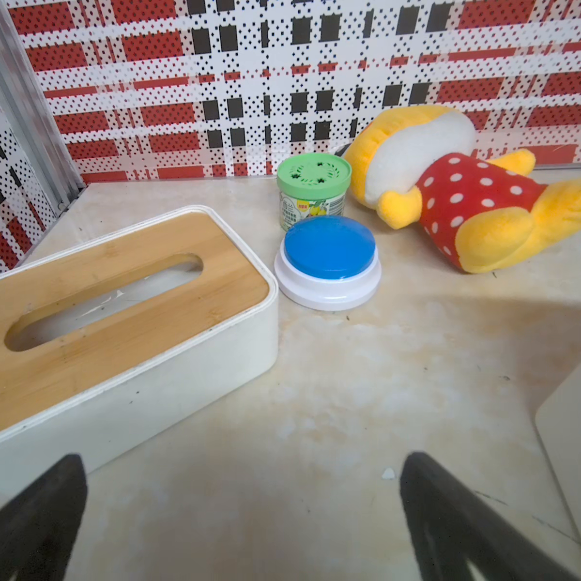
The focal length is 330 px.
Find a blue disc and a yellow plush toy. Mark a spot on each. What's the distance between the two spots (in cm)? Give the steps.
Blue disc: at (329, 243), depth ≈ 26.4 cm
Yellow plush toy: at (490, 216), depth ≈ 22.1 cm
Offset across the image ≈ 9.8 cm
Depth offset = 26.4 - 22.1 = 4.3 cm
Straight-line distance = sqrt(offset across the image^2 + depth offset^2) = sqrt(9.8^2 + 4.3^2) = 10.7 cm
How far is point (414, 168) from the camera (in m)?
0.284
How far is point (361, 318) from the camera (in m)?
0.248
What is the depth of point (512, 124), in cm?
40.5
